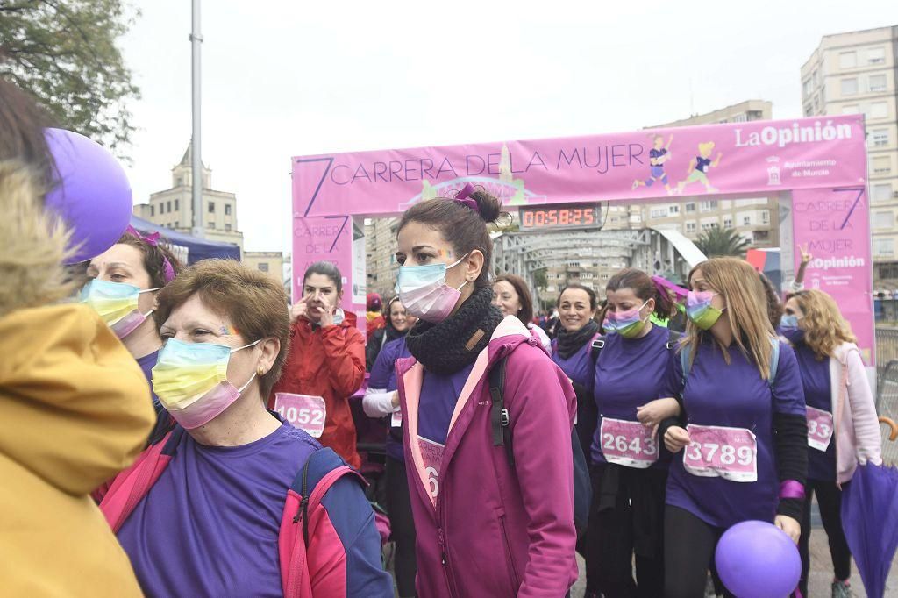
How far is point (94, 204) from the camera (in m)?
1.43
